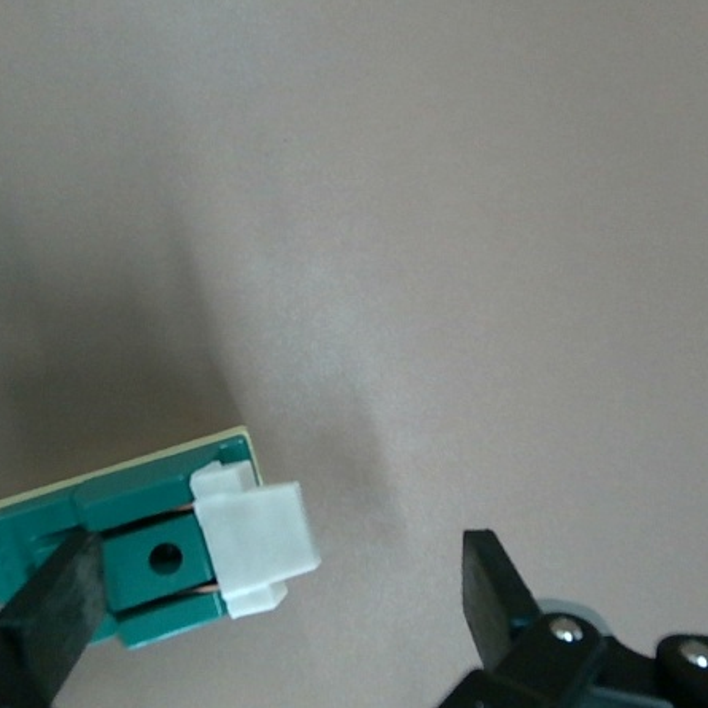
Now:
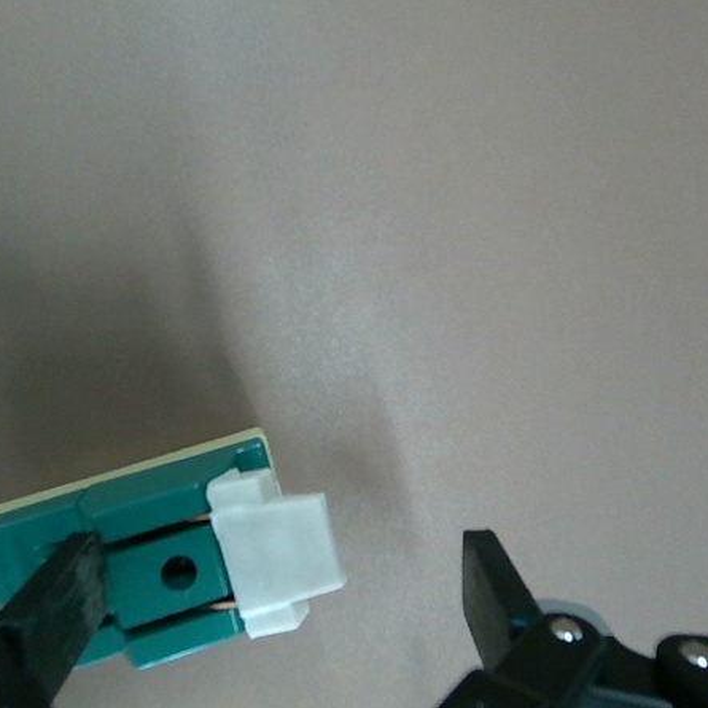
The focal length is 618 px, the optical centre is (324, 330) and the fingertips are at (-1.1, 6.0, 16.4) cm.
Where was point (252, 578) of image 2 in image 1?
[233, 562]
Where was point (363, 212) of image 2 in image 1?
[340, 222]
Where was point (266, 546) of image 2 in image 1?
[245, 532]
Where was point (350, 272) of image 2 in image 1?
[328, 279]
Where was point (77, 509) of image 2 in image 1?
[71, 502]
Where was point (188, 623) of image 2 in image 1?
[174, 605]
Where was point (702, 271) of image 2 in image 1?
[665, 275]
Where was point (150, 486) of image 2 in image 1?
[139, 479]
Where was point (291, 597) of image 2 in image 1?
[269, 579]
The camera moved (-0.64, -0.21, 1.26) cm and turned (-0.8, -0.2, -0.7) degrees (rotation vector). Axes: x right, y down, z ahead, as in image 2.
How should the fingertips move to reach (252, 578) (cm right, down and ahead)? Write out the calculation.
In image 1: (233, 562)
Lens distortion: small
With the camera's turn undone = (233, 562) rotated by (0.8, 0.2, 0.7) degrees = (233, 551)
Parallax in y = 551 − 578 = -27 px
Pixels from centre = 551 − 330 = 221 px
Depth = (focal length × move down − pixels from centre × move ahead) ÷ parallax = (618 × (-0.21) − 221 × 1.26) ÷ (-27) = (-129.78 − 278.46) ÷ (-27) = -408.24 ÷ (-27) = 15.1 cm
Right of the camera = (x − centre x) × depth ÷ focal length = (252 − 324) × 15.1 ÷ 618 = -1.8 cm
Down from the camera = (y − centre y) × depth ÷ focal length = (578 − 330) × 15.1 ÷ 618 = 6.1 cm
Offset = (right, down, depth) − fingertips = (-1.8, 6.1, 15.1) − (-1.1, 6.0, 16.4) = (-0.7, 0.1, -1.3) cm
Between the fingers? yes
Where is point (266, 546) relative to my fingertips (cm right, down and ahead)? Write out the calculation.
In image 1: (245, 532)
Lens distortion: small
With the camera's turn undone = (245, 532) rotated by (0.8, 0.2, 0.7) degrees = (245, 521)
Parallax in y = 521 − 546 = -25 px
Pixels from centre = 521 − 330 = 191 px
Depth = (focal length × move down − pixels from centre × move ahead) ÷ parallax = (618 × (-0.21) − 191 × 1.26) ÷ (-25) = (-129.78 − 240.66) ÷ (-25) = -370.44 ÷ (-25) = 14.8 cm
Right of the camera = (x − centre x) × depth ÷ focal length = (266 − 324) × 14.8 ÷ 618 = -1.4 cm
Down from the camera = (y − centre y) × depth ÷ focal length = (546 − 330) × 14.8 ÷ 618 = 5.2 cm
Offset = (right, down, depth) − fingertips = (-1.4, 5.2, 14.8) − (-1.1, 6.0, 16.4) = (-0.3, -0.8, -1.6) cm
Between the fingers? yes
